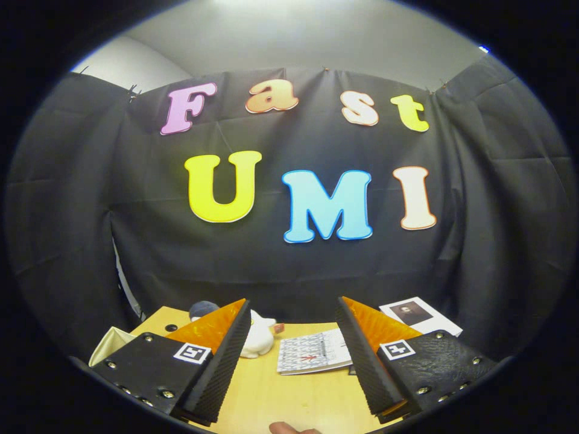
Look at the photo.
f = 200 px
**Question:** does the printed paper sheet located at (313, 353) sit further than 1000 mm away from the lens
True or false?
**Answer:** false

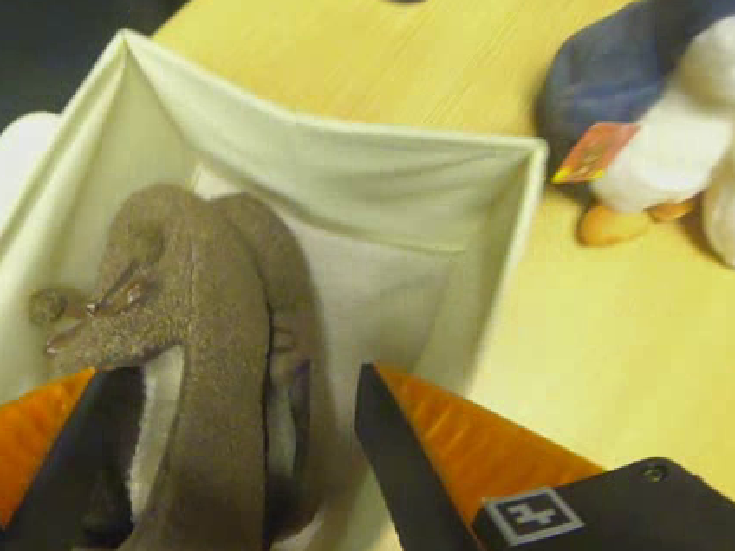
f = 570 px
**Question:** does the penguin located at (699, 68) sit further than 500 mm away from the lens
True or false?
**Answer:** false

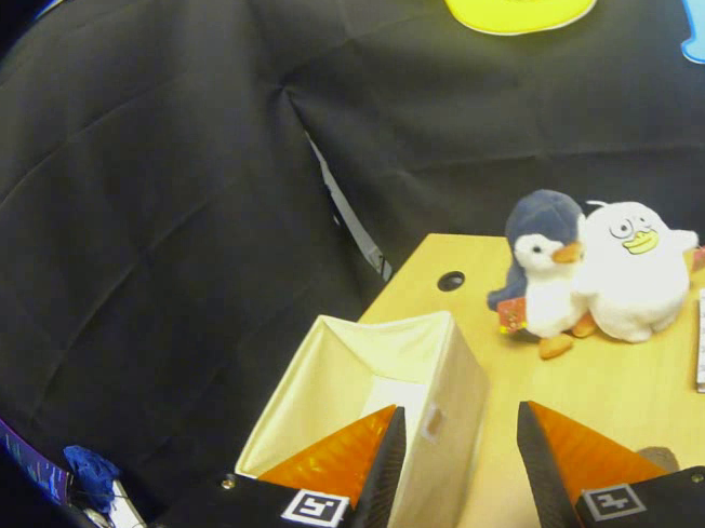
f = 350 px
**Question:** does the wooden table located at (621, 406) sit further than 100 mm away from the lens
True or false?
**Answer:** true

